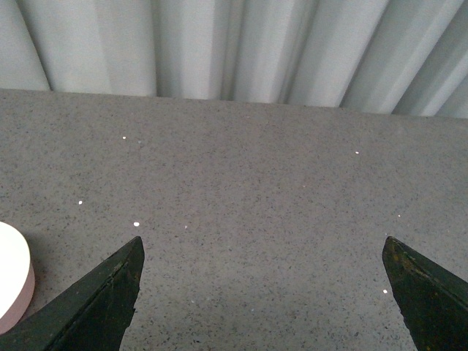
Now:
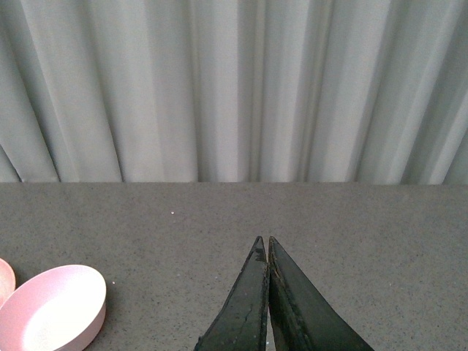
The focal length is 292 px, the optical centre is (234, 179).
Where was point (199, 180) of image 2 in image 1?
[159, 94]
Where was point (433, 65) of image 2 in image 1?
out of view
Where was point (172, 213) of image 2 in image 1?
[123, 138]
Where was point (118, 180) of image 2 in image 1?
[45, 89]
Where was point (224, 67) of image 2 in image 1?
out of view
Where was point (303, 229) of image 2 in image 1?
[290, 164]
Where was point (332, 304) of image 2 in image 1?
[325, 259]
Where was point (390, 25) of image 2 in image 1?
out of view
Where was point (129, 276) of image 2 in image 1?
[68, 226]
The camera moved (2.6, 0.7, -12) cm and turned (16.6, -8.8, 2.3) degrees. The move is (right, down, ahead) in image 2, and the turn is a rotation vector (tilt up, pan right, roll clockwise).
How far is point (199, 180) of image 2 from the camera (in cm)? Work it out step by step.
Same point in image 1: (159, 94)
Lens distortion: small
Corrected for the turn = (159, 94) rotated by (-16.6, 8.8, -2.3) degrees = (206, 184)
Disparity in x = 206 - 199 = 7 px, too small to triangulate
Estimated depth ≈ 71.5 cm
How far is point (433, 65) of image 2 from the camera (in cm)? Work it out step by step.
Same point in image 1: out of view, so can't triangulate
Estimated depth ≈ 54.5 cm
